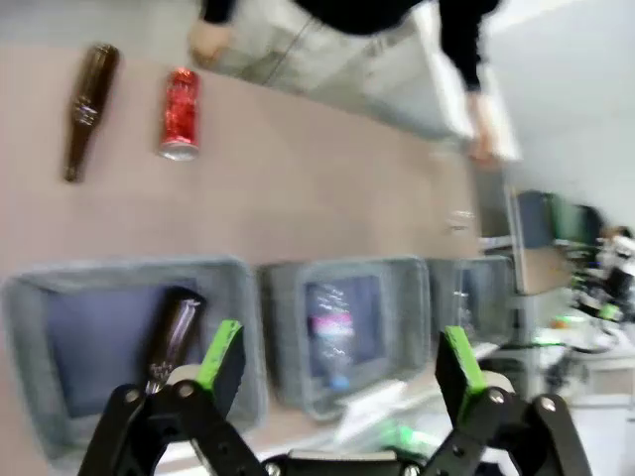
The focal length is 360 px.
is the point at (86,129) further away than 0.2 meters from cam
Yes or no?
Yes
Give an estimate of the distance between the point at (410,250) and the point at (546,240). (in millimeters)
1715 millimeters
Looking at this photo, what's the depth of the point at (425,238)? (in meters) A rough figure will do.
0.82 meters
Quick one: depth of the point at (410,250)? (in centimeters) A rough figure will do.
78 centimeters
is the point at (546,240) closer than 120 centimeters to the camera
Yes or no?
No
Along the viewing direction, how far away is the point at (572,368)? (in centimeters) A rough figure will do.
183 centimeters
